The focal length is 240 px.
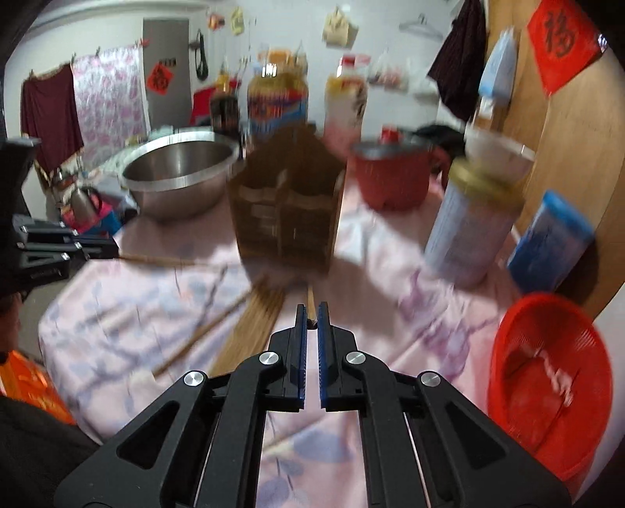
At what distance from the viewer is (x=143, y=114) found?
1.83 meters

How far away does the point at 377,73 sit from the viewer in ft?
6.00

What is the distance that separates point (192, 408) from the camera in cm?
5.1

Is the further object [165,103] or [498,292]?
[165,103]

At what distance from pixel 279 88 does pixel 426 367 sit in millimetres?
640

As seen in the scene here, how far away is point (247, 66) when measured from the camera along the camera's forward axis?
84.44 inches

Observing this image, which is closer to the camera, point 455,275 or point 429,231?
point 455,275

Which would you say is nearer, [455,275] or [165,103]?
[455,275]

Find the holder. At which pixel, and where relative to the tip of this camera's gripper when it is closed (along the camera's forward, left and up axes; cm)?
[287, 206], offset (15.9, 3.2, 8.9)

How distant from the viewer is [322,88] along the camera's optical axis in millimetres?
2139

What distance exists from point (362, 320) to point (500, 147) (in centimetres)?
28.5

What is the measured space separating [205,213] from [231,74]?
2.85 metres

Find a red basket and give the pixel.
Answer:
(547, 386)

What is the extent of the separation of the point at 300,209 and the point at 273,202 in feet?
0.12

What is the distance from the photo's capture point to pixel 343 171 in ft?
0.96

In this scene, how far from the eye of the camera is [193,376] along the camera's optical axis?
0.06 meters

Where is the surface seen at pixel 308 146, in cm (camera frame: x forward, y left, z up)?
(29.2, 0.6, 13.4)

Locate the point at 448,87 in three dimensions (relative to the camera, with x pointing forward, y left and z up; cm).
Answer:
(83.8, -66.4, 79.7)

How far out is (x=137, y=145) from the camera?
1733 millimetres
